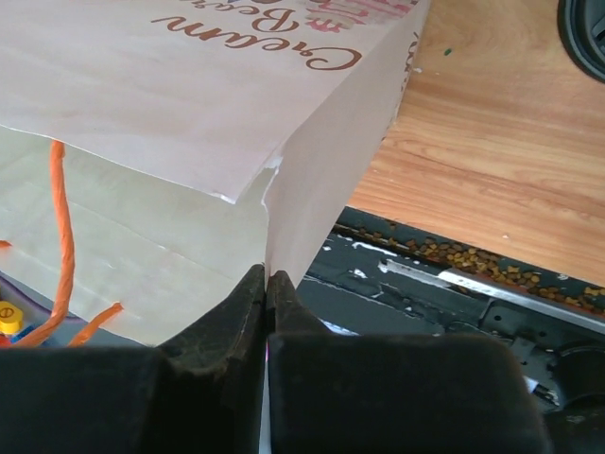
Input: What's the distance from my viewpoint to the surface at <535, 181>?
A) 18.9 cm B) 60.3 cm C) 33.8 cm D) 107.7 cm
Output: C)
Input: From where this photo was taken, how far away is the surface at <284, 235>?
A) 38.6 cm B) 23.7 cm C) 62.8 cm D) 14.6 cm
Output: D)
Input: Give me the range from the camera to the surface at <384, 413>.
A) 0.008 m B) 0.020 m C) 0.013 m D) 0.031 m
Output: D)
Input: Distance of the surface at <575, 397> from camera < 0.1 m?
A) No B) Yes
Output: A)
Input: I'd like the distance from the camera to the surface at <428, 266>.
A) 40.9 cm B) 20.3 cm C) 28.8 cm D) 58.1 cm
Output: A)
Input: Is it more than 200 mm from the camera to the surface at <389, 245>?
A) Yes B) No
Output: A)
